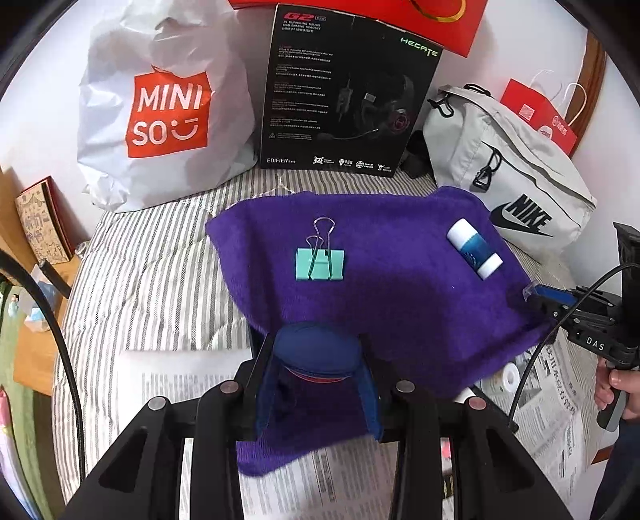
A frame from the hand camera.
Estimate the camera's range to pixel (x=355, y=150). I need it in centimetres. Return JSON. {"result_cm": 31.3}
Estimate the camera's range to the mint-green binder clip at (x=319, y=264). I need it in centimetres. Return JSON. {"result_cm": 21.4}
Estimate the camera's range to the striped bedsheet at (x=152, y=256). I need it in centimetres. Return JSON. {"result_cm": 21.2}
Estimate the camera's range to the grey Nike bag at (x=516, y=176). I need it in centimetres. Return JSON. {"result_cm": 25.1}
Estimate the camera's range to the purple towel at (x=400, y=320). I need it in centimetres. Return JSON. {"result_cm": 20.8}
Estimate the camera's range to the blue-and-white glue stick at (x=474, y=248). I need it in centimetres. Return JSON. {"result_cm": 24.8}
